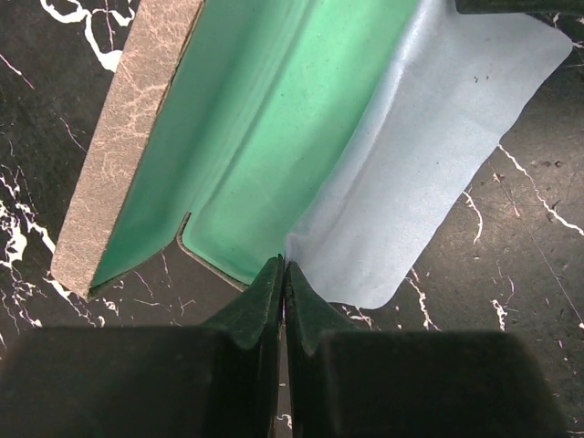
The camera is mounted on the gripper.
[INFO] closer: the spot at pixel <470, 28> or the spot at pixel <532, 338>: the spot at pixel <470, 28>
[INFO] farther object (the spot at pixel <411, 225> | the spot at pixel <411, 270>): the spot at pixel <411, 270>
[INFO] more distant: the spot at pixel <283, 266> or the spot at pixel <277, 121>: the spot at pixel <277, 121>
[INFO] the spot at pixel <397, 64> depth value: 5.0 inches
